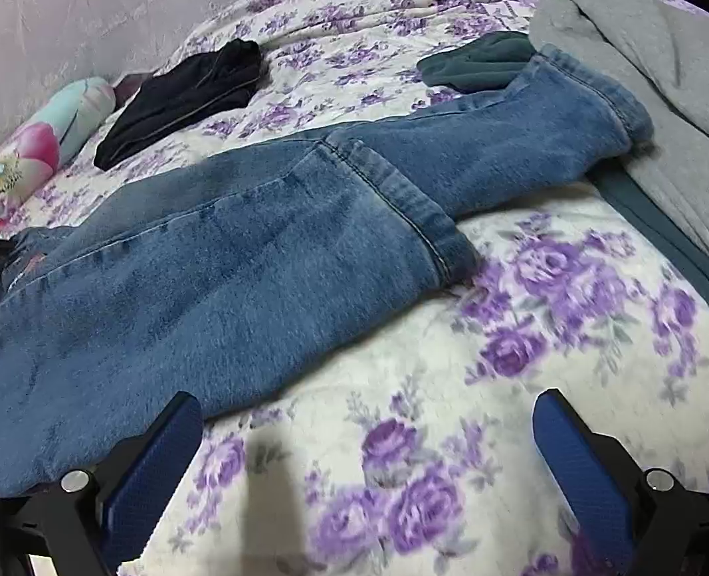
* **the spot at pixel (x=601, y=408) camera distance (centimeters):** 10
* **the spot at pixel (x=242, y=323) camera range (centimeters):** 16
* **the spot at pixel (x=450, y=139) depth estimate (centimeters):** 19
* **depth separation the spot at pixel (x=614, y=202) to the spot at pixel (x=209, y=122) (centimeters):** 27
